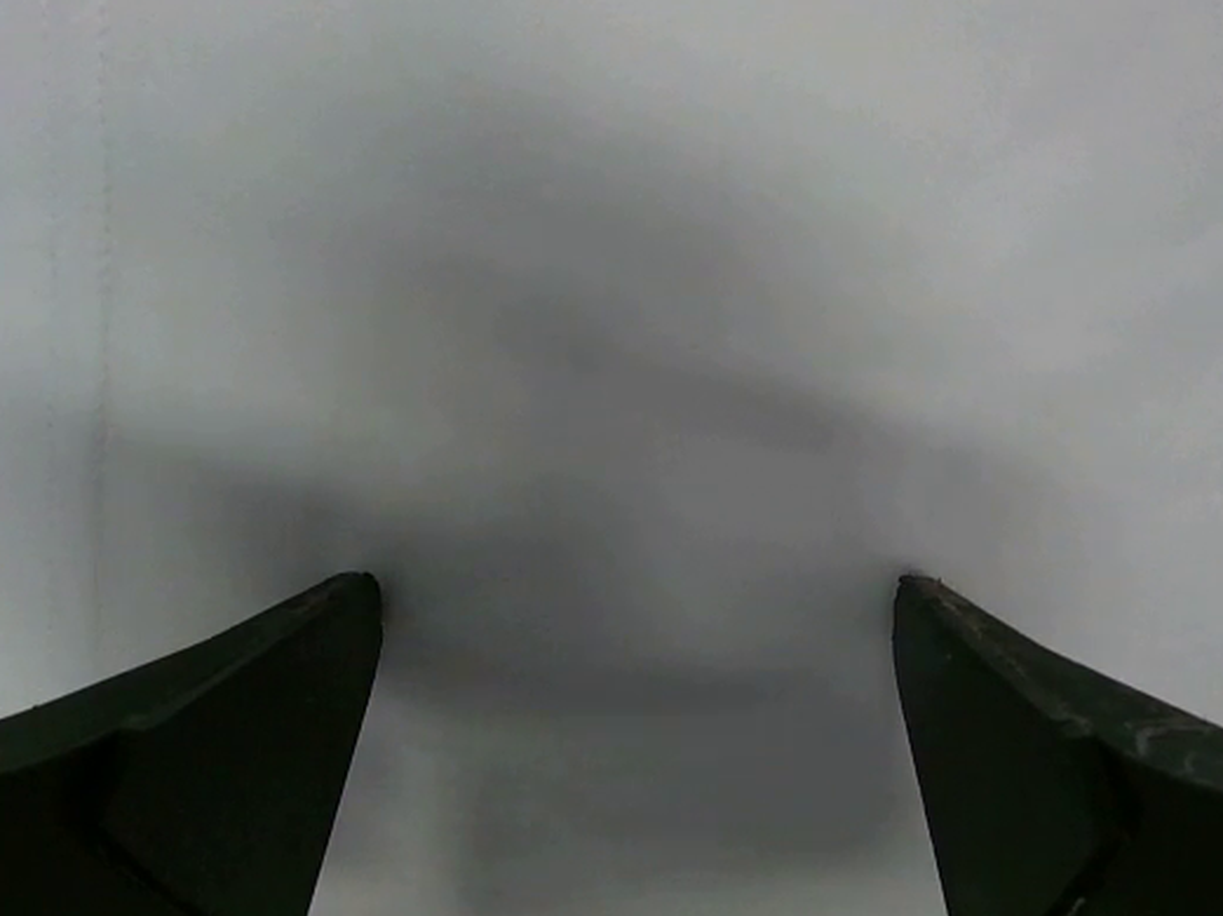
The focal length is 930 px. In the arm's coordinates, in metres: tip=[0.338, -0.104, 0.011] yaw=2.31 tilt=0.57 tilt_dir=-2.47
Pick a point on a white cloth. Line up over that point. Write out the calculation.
White cloth: at (637, 285)
Spot straight below the gripper: (629, 593)
Error right in the image ≈ 0.002 m
Error up in the image ≈ 0.050 m
Image right, in the arm's axes = (cos(yaw), sin(yaw)) = (cos(2.31), sin(2.31)) = (-0.674, 0.739)
Image up, in the arm's axes = (-sin(yaw), cos(yaw)) = (-0.739, -0.674)
Move = error right · image right + error up · image up = 0.002 · (-0.674, 0.739) + 0.050 · (-0.739, -0.674) = (-0.038, -0.032) m
Target = tip + move = (0.338, -0.104) + (-0.038, -0.032) = (0.300, -0.136) m
Distance to move = √((-0.038)² + (-0.032)²) = 0.050 m
Lined up before moving (within 0.02 m)? 0.050 ≥ 0.02, so no
